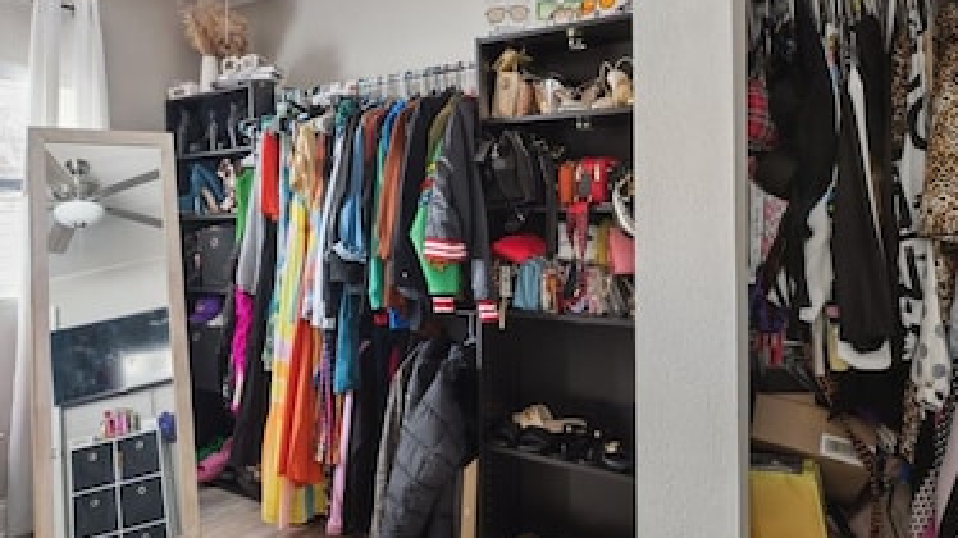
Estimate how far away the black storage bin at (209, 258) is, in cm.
314.1
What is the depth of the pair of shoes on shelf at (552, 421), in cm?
228.3
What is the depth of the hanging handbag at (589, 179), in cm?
209.2
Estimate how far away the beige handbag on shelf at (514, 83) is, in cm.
225.2
